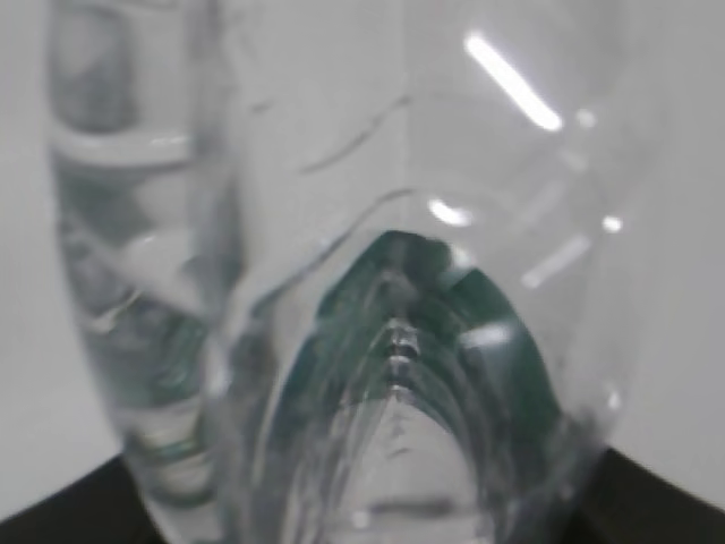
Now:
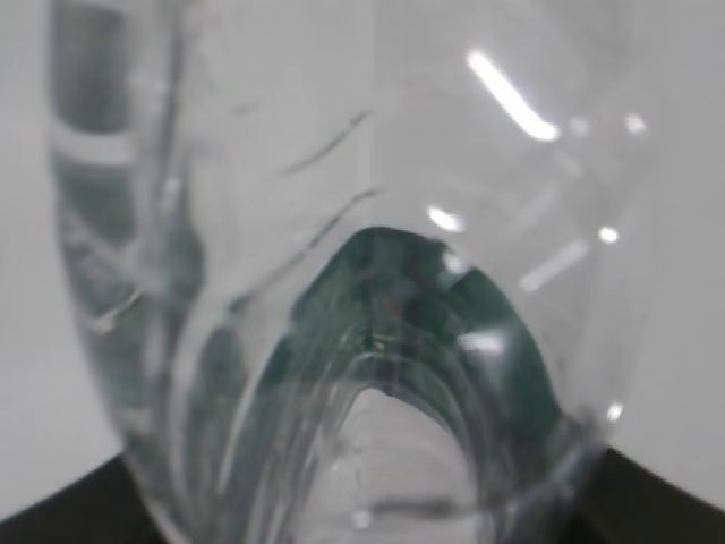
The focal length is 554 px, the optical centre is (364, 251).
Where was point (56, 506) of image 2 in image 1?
on the gripper
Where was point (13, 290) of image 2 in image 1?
[40, 311]
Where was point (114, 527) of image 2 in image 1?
on the gripper
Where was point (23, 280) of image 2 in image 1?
[49, 300]
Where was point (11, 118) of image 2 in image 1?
[31, 143]
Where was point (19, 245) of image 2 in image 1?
[44, 266]
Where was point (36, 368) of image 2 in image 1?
[66, 386]
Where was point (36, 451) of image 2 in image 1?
[70, 467]
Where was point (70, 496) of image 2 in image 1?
on the gripper
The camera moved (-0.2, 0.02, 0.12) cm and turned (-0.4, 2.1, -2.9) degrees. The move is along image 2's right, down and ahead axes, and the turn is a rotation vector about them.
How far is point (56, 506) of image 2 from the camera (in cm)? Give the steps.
Match in image 1: it moves with the camera, so can't triangulate
Estimated depth ≈ 6.7 cm
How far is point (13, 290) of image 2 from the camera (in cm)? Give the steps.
Match in image 1: (40, 311)
Lens distortion: small
With the camera's turn undone = (40, 311) rotated by (0.4, -2.1, 2.9) degrees = (10, 291)
Disparity in x = 10 - 13 = -3 px, too small to triangulate
Estimated depth ≈ 27.1 cm
